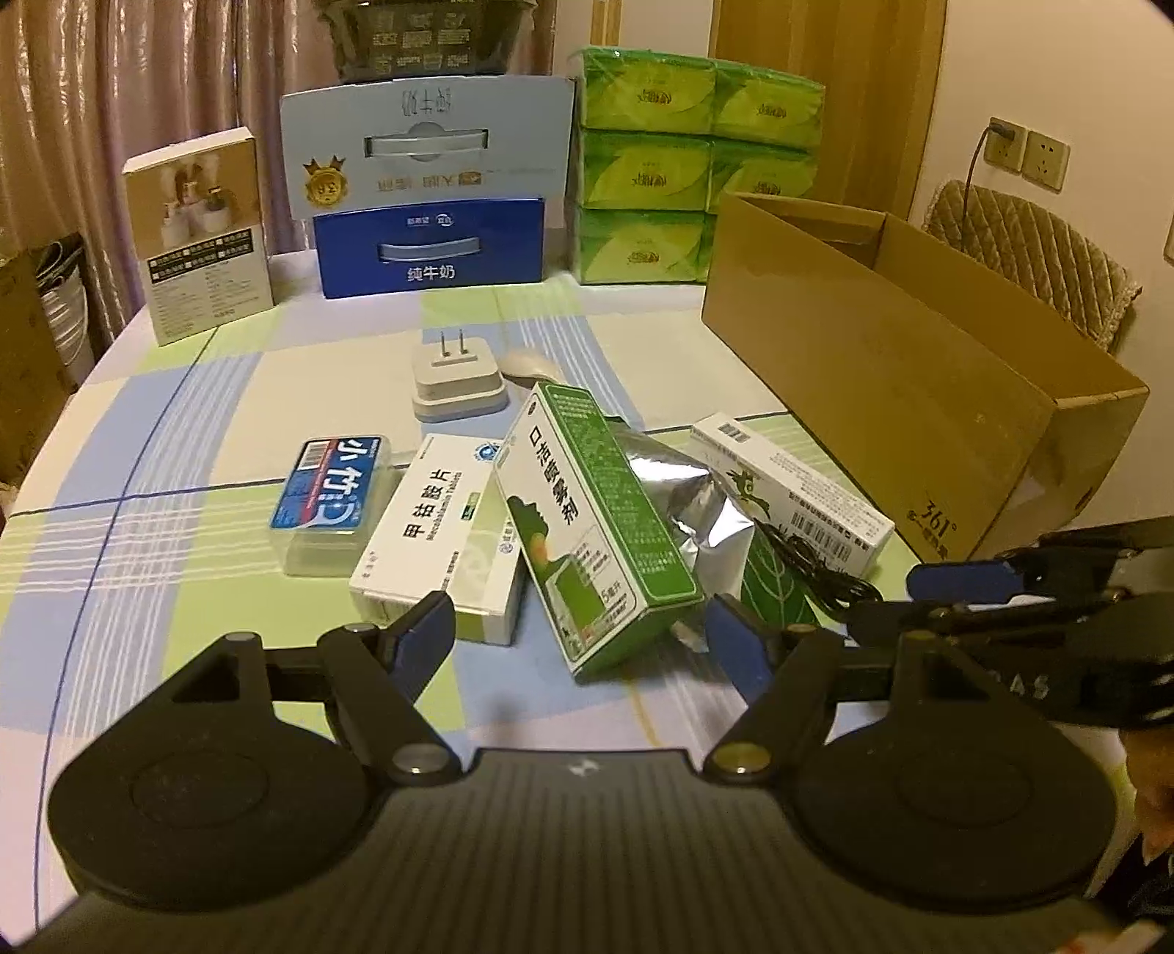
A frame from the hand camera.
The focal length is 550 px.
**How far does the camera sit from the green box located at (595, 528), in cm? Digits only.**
20.0

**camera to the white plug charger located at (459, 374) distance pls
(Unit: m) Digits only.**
0.344

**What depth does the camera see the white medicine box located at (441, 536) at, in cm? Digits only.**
24.3

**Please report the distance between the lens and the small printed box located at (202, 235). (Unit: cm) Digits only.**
37.8

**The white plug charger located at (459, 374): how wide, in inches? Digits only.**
2.2

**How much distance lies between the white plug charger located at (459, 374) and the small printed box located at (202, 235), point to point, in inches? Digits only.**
12.2

